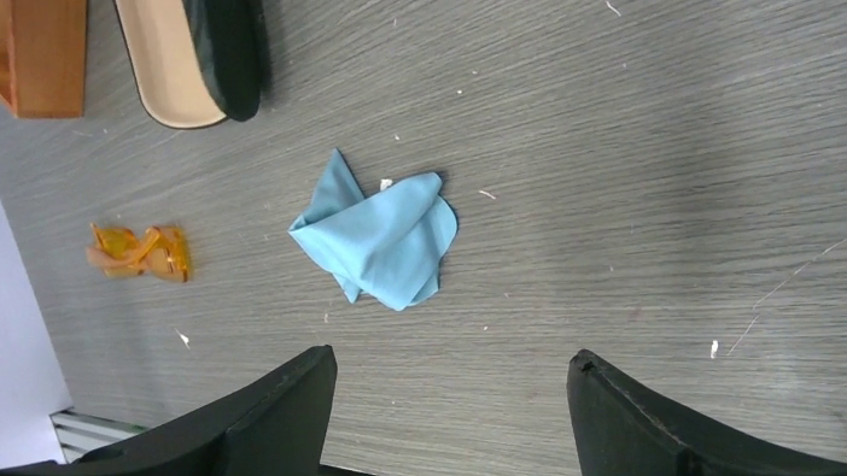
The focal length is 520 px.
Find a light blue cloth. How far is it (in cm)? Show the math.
Location: (375, 240)
Edge pixels: (300, 215), (447, 250)
Apparent span = √((447 - 300)² + (250 - 215)²) = 151 px
Real span ≈ 8.0 cm
Distance from the camera = focal length × real span / apparent span = 520 × 8.0 / 151 = 27.5 cm
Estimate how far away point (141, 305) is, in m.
0.486
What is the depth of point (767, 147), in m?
0.189
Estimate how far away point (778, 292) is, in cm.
20.0
